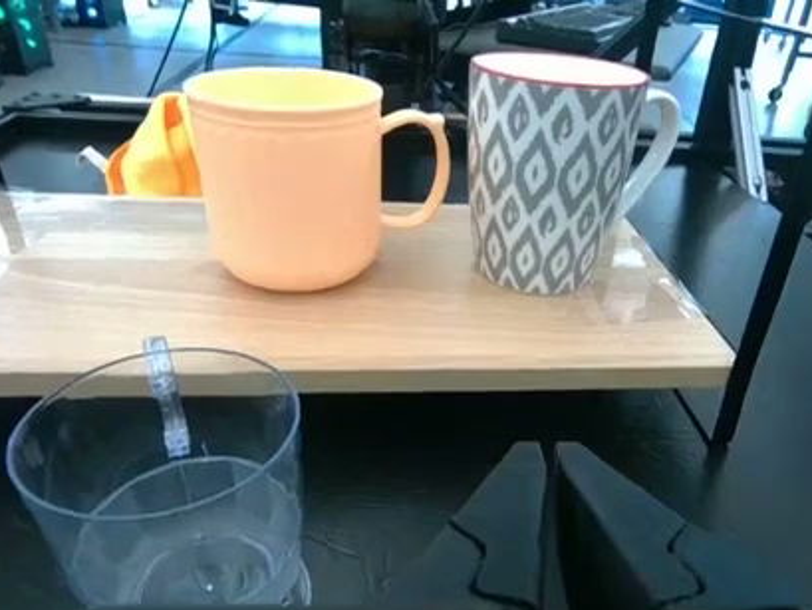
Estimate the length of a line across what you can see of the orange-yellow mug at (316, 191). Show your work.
Physical size ≈ 11.0 cm
Edge pixels: (316, 70), (316, 289)
Size in pixels = 289 - 70 = 219 px
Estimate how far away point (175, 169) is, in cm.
49.5
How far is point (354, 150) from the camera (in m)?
0.284
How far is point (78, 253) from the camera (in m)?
0.333
